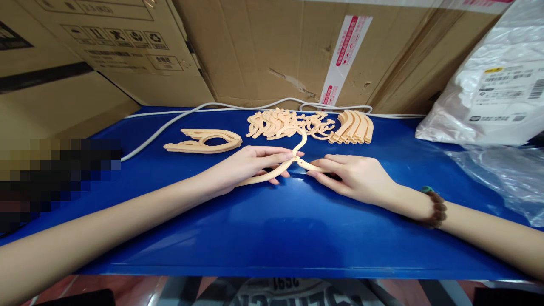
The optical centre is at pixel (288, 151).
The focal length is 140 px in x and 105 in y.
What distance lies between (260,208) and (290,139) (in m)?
0.179

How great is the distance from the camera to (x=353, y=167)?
0.580ft

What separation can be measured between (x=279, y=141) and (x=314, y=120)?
0.114m

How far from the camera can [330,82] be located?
324mm

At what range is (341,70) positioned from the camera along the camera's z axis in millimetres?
298

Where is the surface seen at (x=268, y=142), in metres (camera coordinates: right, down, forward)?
(-0.043, -0.024, 0.290)

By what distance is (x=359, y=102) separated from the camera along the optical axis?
1.223ft

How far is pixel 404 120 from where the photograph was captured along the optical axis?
37.3 cm

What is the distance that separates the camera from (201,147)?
10.09 inches

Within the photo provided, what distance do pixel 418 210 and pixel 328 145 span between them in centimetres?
19.7

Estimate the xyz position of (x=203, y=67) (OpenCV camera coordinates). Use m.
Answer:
(-0.185, -0.239, 0.299)

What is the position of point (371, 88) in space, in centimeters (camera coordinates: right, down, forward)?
(20.1, -20.2, 33.6)

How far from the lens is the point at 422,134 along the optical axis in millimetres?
328

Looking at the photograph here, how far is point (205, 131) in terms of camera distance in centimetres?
28.8

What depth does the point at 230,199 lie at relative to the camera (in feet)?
0.648

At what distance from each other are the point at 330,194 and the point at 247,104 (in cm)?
35.6
